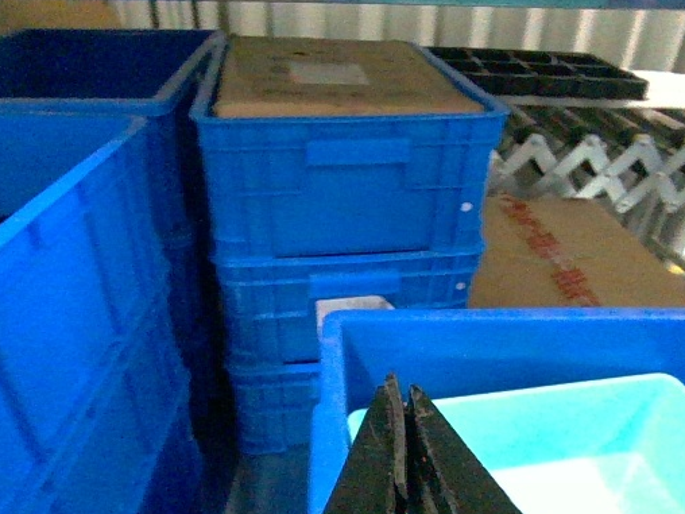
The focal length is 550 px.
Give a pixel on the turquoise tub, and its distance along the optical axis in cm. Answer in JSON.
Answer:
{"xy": [580, 467], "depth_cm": 53.8}

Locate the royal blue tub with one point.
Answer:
[472, 333]

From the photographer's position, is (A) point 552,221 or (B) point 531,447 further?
(A) point 552,221

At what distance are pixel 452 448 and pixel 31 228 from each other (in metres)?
0.352

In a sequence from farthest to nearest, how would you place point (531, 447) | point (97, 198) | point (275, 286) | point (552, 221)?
point (552, 221) > point (275, 286) > point (531, 447) > point (97, 198)

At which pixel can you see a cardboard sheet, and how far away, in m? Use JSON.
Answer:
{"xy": [331, 77], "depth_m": 0.716}

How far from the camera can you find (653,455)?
0.529 m

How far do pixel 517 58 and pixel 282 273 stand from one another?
1058mm

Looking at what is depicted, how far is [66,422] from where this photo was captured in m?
0.397

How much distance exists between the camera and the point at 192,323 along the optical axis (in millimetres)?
704

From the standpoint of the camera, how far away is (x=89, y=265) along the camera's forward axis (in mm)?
429

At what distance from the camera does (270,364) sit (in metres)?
0.694

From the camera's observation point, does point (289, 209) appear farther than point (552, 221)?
No

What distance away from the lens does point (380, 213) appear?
2.005ft

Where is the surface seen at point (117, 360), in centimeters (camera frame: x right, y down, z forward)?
(-19.8, 9.2, 47.7)

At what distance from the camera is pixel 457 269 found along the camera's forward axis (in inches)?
25.95

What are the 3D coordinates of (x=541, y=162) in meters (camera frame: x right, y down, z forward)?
(0.409, -0.194, 1.125)

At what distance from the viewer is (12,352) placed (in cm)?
33.5

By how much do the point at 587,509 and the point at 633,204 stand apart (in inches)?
34.01

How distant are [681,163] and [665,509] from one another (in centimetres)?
87.3
